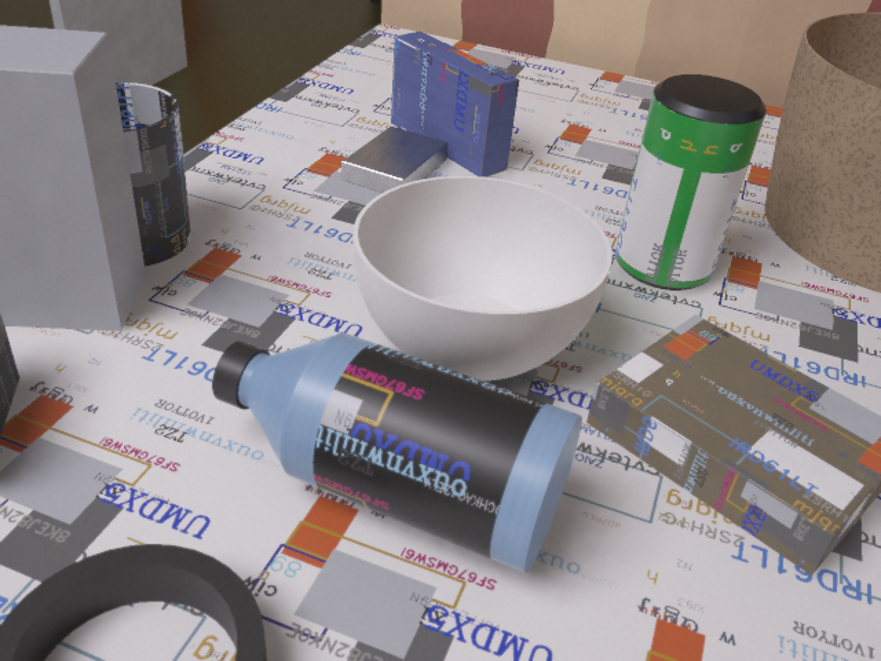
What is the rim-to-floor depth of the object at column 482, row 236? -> 6.5 centimetres.
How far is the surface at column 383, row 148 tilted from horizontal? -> 0 deg.
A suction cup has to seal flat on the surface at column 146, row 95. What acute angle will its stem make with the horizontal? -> 1 deg.
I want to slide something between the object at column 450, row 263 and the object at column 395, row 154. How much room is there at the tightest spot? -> 10.6 centimetres.
